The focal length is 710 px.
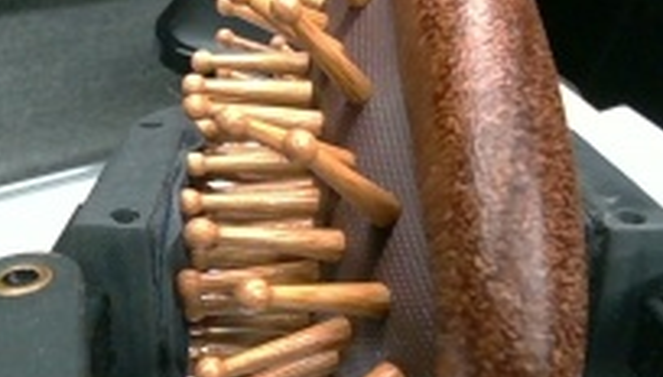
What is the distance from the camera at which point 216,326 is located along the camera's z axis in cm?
8.8

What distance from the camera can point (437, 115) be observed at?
0.070 m

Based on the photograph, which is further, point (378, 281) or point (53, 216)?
point (53, 216)

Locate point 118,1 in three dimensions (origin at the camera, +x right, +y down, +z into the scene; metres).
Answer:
(-0.527, -0.462, 1.698)

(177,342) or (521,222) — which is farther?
(177,342)

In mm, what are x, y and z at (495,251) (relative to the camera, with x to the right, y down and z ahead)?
(14, 6, 63)

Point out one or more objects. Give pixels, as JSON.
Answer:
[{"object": "wooden hairbrush", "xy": [424, 199]}]

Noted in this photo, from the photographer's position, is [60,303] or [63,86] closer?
[60,303]

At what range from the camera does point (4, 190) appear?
120.9 cm

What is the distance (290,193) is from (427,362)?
29 millimetres

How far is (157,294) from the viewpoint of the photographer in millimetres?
82

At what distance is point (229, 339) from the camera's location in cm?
8.7

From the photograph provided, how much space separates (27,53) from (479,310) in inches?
63.32

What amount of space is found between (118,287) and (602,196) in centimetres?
5.8

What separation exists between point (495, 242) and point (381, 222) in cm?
1.8

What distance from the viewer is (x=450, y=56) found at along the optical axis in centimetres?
7.0

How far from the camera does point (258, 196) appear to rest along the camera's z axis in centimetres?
9.1

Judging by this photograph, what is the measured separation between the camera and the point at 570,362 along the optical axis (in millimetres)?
63
